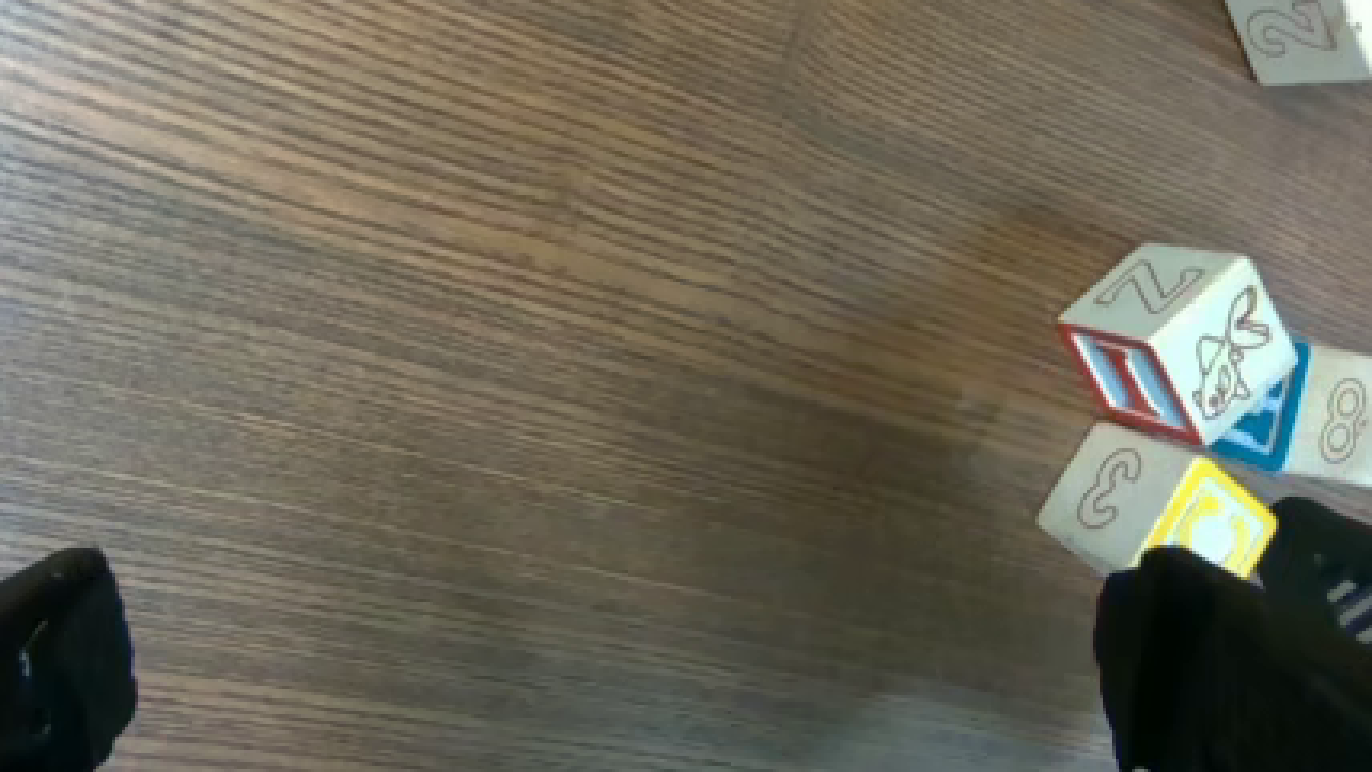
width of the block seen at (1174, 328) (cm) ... 4.0
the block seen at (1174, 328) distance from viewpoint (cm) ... 21.1
